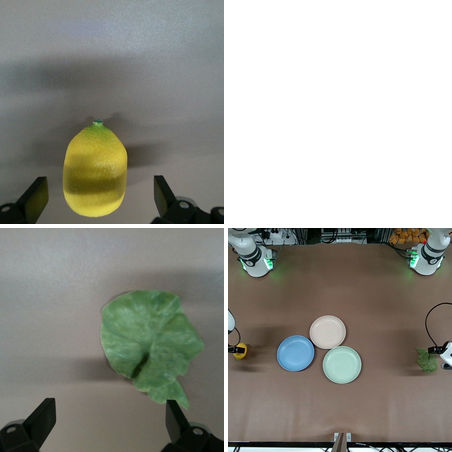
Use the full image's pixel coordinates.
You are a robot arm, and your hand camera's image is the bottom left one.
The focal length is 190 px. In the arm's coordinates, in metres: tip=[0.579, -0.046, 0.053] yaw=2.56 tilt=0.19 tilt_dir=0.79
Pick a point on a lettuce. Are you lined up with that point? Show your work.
Lettuce: pixel (148, 343)
Where the gripper would land: (116, 376)
Gap right in the image ≈ 0.037 m
Gap up in the image ≈ 0.044 m
Image right, in the arm's axes = (cos(yaw), sin(yaw)) = (cos(2.56), sin(2.56)) = (-0.836, 0.549)
Image up, in the arm's axes = (-sin(yaw), cos(yaw)) = (-0.549, -0.836)
Move = gap right × image right + gap up × image up = 0.037 × (-0.836, 0.549) + 0.044 × (-0.549, -0.836) = (-0.055, -0.016) m
Target = tip + move = (0.579, -0.046) + (-0.055, -0.016) = (0.524, -0.062) m
Length of the move = √((-0.055)² + (-0.016)²) = 0.057 m
Lined up (within 0.02 m)? 0.057 ≥ 0.02, so no
